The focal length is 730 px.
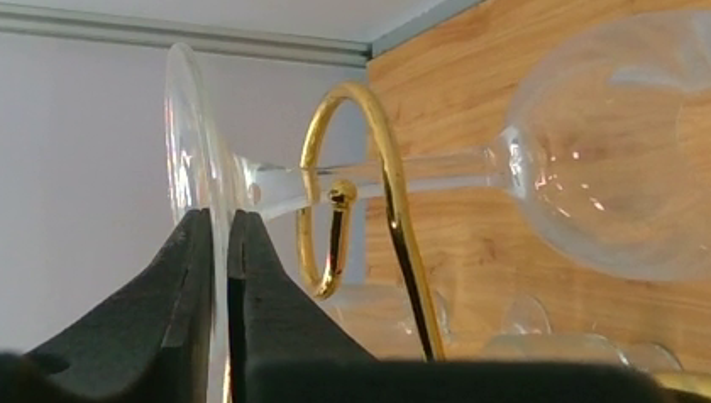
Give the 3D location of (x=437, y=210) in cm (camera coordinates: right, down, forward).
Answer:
(8.4, 0.8, 79.8)

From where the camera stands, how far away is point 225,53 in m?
0.95

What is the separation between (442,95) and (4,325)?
1.901ft

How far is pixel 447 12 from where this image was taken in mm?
802

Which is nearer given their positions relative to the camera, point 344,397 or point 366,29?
point 344,397

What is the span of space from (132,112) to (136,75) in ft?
0.16

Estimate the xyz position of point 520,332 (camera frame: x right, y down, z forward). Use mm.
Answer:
(137, 110, 660)

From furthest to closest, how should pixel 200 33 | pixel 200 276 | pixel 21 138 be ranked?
pixel 200 33 > pixel 21 138 > pixel 200 276

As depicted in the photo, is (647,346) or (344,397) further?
(647,346)

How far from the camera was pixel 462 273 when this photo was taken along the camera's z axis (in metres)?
0.75

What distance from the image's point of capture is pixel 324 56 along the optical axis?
1.00 metres

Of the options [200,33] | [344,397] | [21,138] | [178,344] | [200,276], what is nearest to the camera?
[344,397]

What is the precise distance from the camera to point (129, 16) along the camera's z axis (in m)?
0.87

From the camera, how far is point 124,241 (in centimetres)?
90.1

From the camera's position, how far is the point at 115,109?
35.40 inches

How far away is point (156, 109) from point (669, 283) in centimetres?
63.7

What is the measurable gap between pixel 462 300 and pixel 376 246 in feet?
0.69

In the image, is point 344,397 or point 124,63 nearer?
point 344,397

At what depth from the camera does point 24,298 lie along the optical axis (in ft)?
2.80

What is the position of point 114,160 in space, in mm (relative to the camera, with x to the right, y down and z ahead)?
(-308, -52, 897)

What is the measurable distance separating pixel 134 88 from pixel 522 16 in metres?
0.50

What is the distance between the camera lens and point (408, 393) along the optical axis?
34 mm
